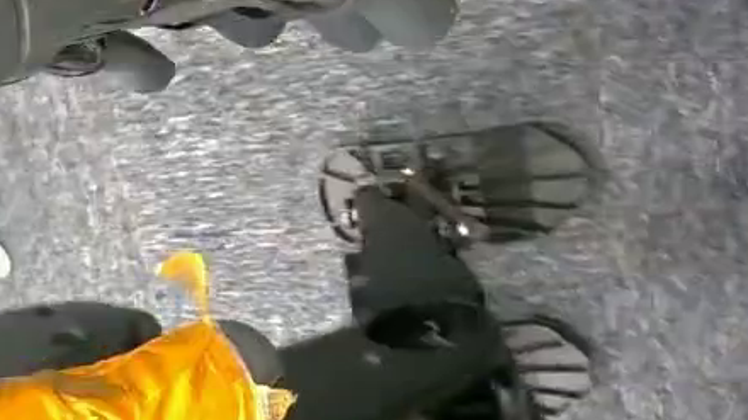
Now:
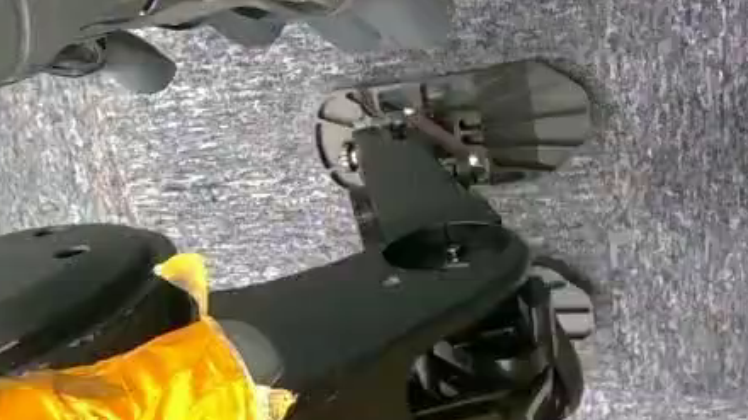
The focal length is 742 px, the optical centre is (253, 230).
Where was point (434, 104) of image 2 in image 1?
[434, 164]
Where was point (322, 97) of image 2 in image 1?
[326, 153]
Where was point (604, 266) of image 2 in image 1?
[601, 326]
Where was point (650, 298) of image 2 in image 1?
[647, 359]
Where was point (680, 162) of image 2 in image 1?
[675, 227]
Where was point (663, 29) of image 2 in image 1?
[657, 99]
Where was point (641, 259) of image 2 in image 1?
[638, 320]
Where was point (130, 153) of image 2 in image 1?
[140, 199]
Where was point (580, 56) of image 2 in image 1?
[576, 122]
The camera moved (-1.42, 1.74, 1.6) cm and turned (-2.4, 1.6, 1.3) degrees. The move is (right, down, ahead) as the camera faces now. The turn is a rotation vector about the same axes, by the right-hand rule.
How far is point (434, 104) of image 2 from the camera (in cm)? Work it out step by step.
Match in image 1: (434, 164)
Lens distortion: small
With the camera's turn undone = (434, 164) rotated by (2.4, -1.6, -1.3) degrees = (411, 129)
Shift in y = 129 − 104 = 25 px
Pixels from centre = 129 − 230 = -101 px
Depth = (focal length × move down − pixels from centre × move ahead) / shift = (742 × 1.74 − (-101) × 1.6) / 25 = (1291.08 − (-161.6)) / 25 = 1452.68 / 25 = 58.1 cm
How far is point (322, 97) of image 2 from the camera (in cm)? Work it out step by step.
Match in image 1: (326, 153)
Lens distortion: small
With the camera's turn undone = (326, 153) rotated by (2.4, -1.6, -1.3) degrees = (303, 120)
Shift in y = 120 − 97 = 23 px
Pixels from centre = 120 − 230 = -110 px
Depth = (focal length × move down − pixels from centre × move ahead) / shift = (742 × 1.74 − (-110) × 1.6) / 23 = (1291.08 − (-176)) / 23 = 1467.08 / 23 = 63.8 cm
